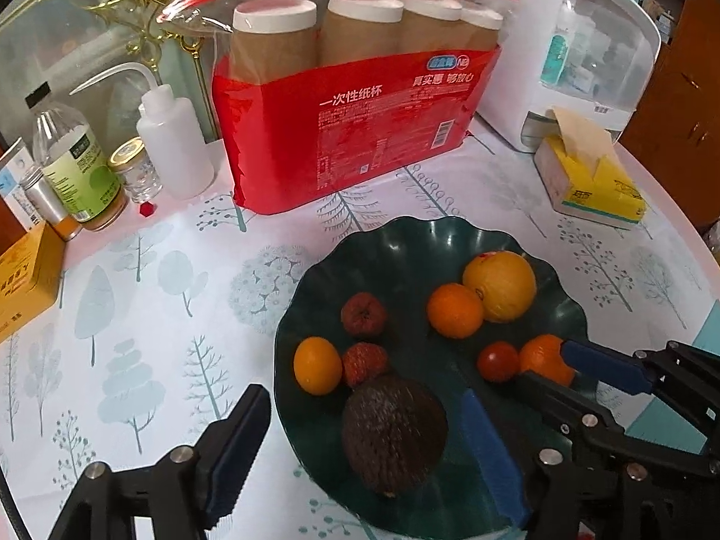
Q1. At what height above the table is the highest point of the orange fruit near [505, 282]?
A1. Its top is 0.051 m up.

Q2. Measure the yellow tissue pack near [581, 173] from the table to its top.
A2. It stands 0.088 m high.

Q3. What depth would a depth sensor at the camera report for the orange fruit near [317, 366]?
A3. I'd say 0.192 m.

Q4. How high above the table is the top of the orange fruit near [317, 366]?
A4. Its top is 0.036 m up.

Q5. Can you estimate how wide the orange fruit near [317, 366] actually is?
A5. 0.030 m or so.

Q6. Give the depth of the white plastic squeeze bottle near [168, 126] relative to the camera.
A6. About 0.230 m from the camera.

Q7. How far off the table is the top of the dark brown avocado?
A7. It reaches 0.061 m.

